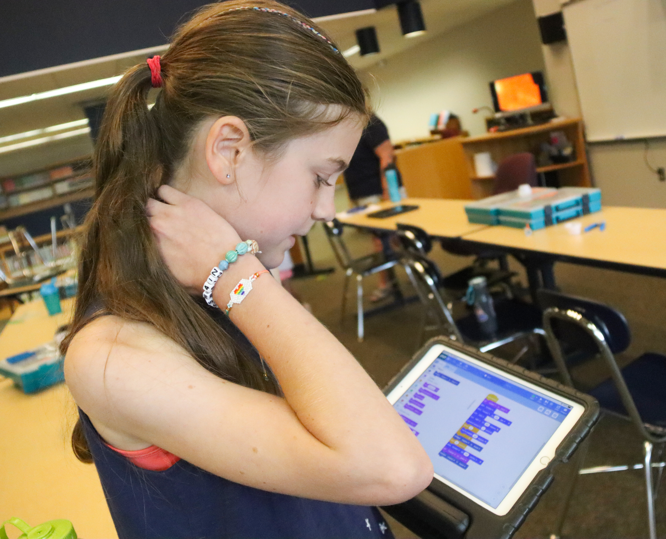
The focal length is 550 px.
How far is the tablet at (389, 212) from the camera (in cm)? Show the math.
Edge pixels: (370, 217), (415, 204)
True size across the line of sight ≈ 33.3 cm
Size in pixels = sqrt((415 - 370)^2 + (217 - 204)^2) = 47 px
Distance from the camera = focal length * true size / size in pixels = 550 * 33.3 / 47 = 389.7 cm
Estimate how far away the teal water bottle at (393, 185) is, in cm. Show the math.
Edge pixels: (389, 164), (397, 201)
True size across the line of sight ≈ 30.2 cm
Size in pixels = sqrt((397 - 389)^2 + (201 - 164)^2) = 38 px
Distance from the camera = focal length * true size / size in pixels = 550 * 30.2 / 38 = 437.1 cm
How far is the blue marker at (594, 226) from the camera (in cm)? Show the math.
Edge pixels: (584, 229), (605, 226)
True size across the line of sight ≈ 9.6 cm
Size in pixels = sqrt((605 - 584)^2 + (229 - 226)^2) = 21 px
Distance from the camera = focal length * true size / size in pixels = 550 * 9.6 / 21 = 251.4 cm
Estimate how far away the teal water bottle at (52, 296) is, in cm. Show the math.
Edge pixels: (51, 278), (57, 313)
True size across the line of sight ≈ 18.6 cm
Size in pixels = sqrt((57 - 51)^2 + (313 - 278)^2) = 36 px
Distance from the camera = focal length * true size / size in pixels = 550 * 18.6 / 36 = 284.2 cm
